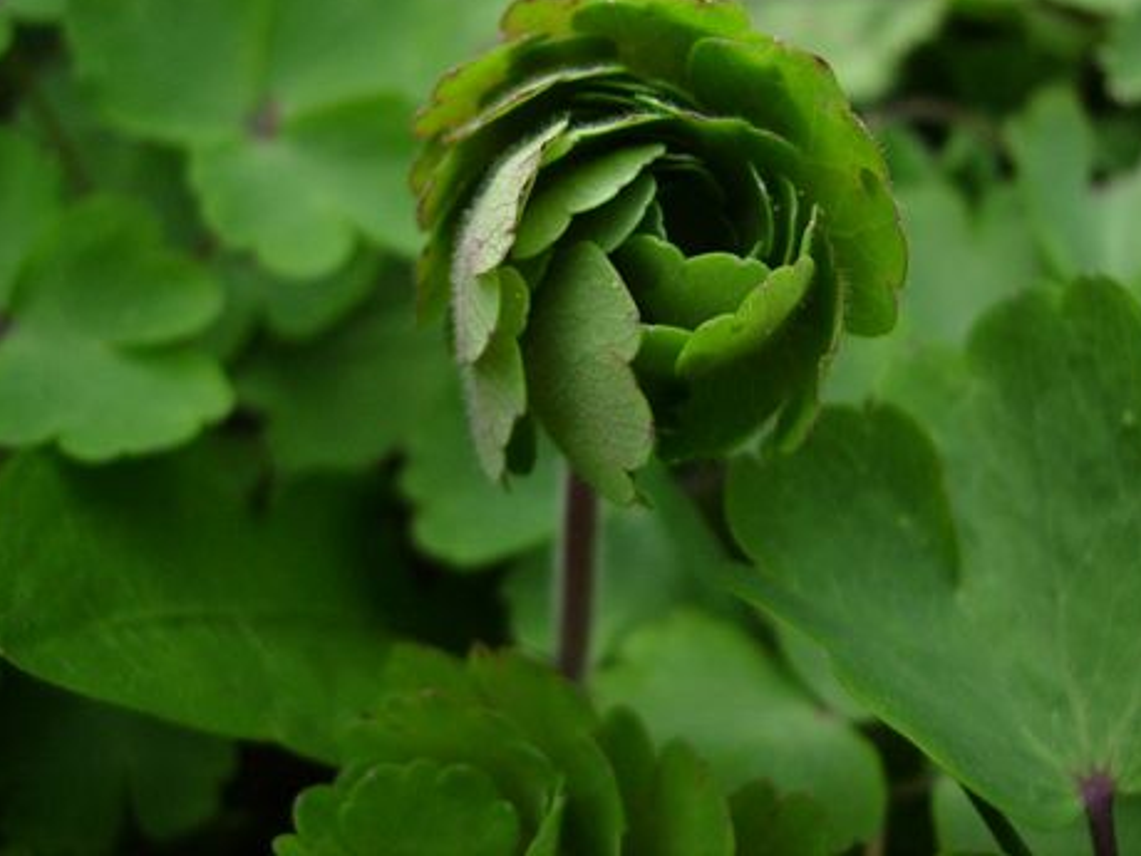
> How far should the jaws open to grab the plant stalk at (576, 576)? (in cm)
0.3cm
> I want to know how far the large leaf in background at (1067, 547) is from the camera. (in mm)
160mm
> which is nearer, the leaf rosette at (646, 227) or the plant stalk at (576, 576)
the leaf rosette
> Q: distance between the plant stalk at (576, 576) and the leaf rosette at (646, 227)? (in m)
0.044m
